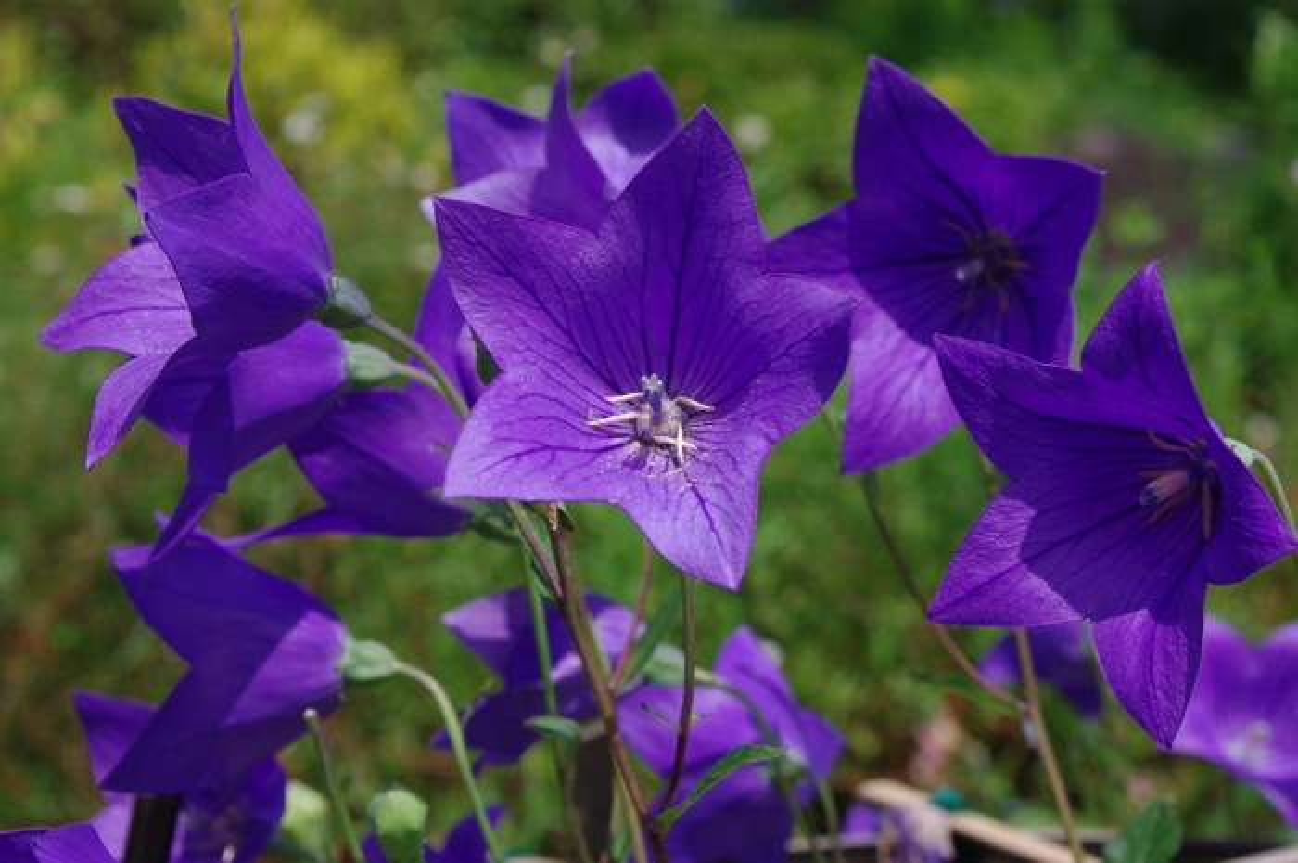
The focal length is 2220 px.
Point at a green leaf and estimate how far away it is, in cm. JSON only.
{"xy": [716, 776], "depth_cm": 33.7}
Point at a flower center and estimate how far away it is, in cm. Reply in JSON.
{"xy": [655, 416], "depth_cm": 35.2}
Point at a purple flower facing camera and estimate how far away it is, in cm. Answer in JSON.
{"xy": [642, 353], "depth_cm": 35.6}
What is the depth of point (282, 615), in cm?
39.0
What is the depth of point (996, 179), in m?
0.390
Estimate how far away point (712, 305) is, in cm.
34.6
